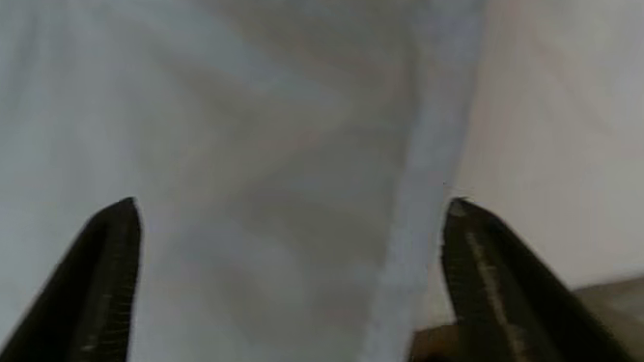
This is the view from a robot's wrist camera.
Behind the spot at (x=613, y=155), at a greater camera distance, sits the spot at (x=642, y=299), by 0.49 metres.
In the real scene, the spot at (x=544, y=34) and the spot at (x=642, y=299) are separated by 0.60 metres, point to point.
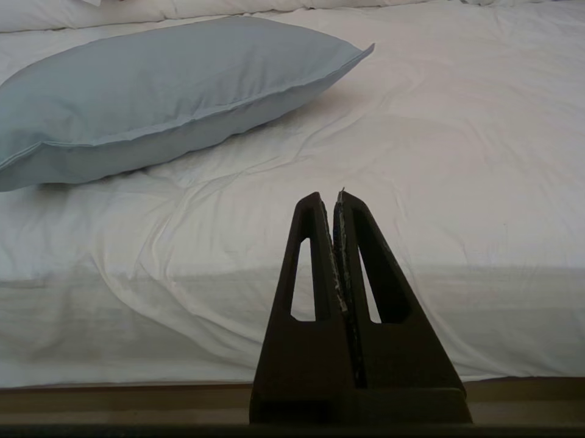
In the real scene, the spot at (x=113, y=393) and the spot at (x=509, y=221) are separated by 0.65 metres, point to point.
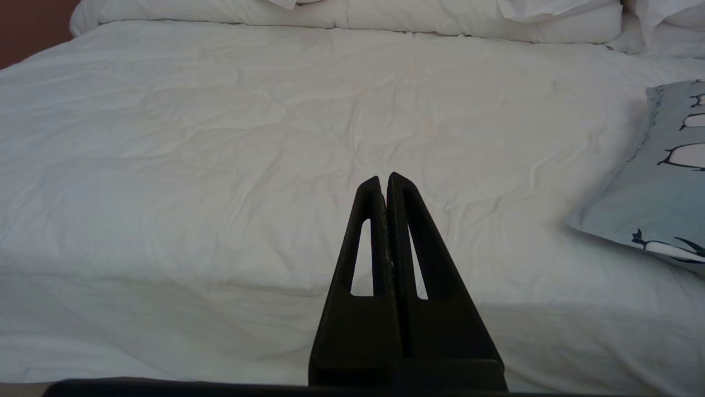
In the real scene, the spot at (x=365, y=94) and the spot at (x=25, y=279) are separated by 0.66 metres, point to point.
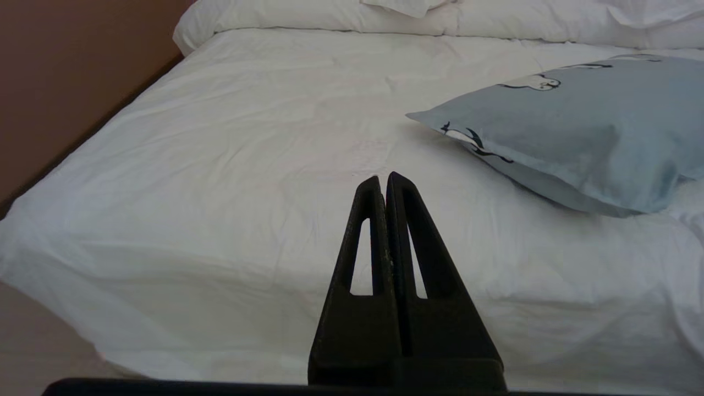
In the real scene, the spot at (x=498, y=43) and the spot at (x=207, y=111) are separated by 0.91 metres, point to point.
